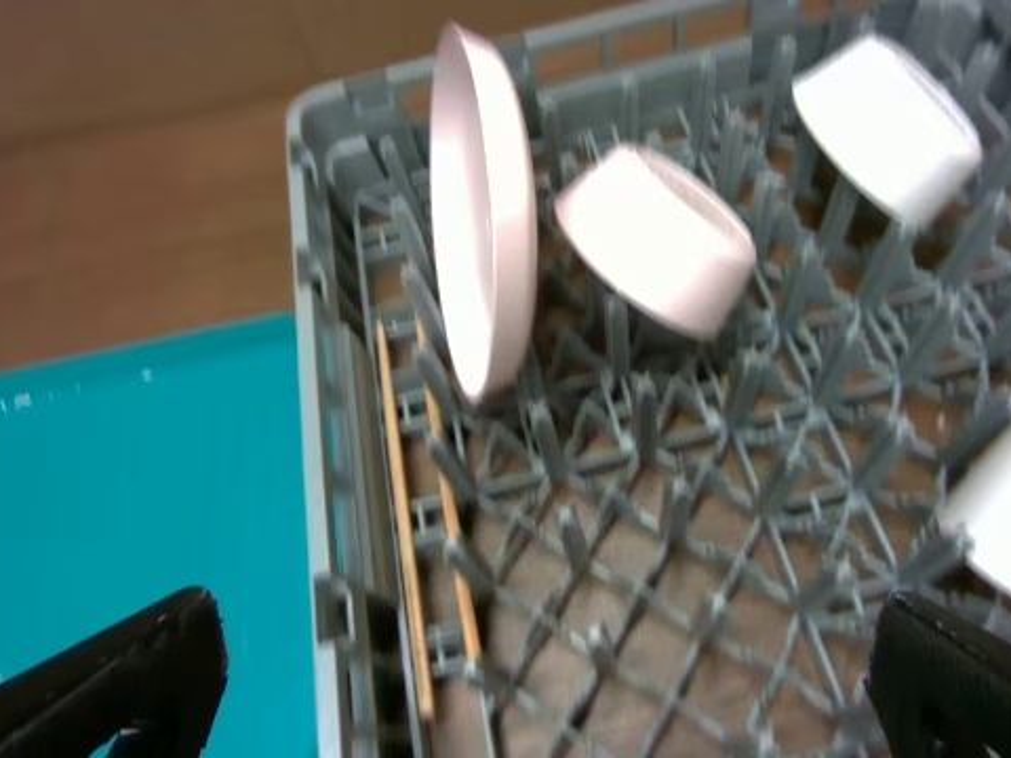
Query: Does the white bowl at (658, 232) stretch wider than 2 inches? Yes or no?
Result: Yes.
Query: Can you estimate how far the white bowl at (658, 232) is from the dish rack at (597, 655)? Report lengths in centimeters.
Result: 21.2 centimeters.
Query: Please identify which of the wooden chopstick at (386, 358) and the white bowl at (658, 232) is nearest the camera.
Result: The white bowl.
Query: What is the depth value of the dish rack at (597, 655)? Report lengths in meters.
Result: 0.341 meters.
